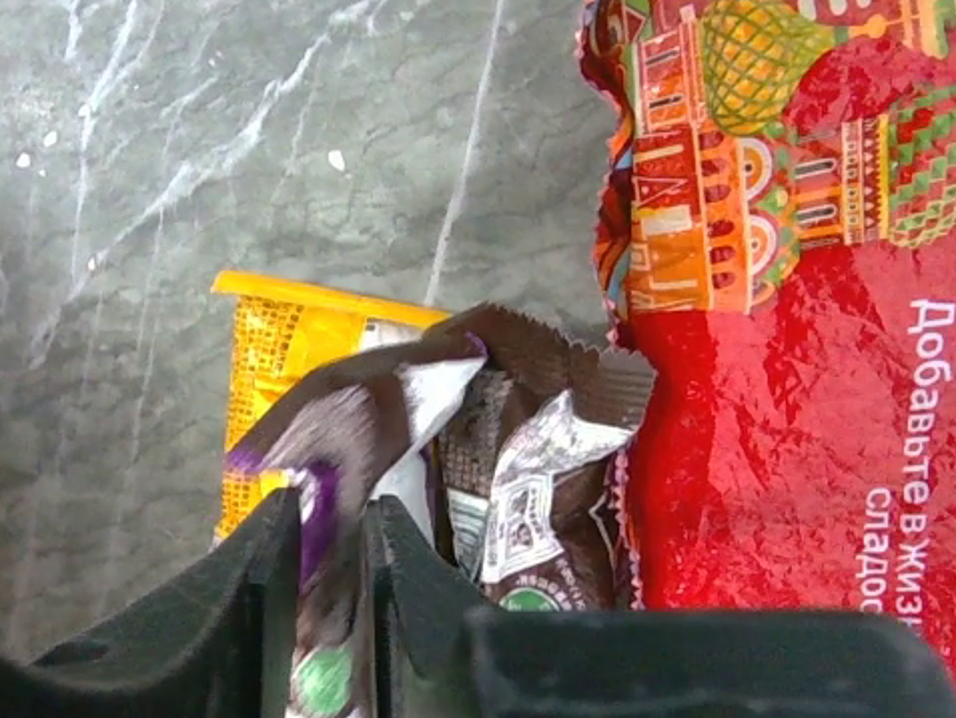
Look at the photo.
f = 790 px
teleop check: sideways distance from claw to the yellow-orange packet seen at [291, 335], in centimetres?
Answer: 1.6 centimetres to the left
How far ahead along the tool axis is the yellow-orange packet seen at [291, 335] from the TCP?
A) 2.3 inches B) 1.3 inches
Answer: A) 2.3 inches
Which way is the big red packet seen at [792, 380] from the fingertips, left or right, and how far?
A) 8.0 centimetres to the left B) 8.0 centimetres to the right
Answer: B) 8.0 centimetres to the right
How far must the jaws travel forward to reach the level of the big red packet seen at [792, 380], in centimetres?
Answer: 1.3 centimetres
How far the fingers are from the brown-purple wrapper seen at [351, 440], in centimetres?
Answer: 1.4 centimetres
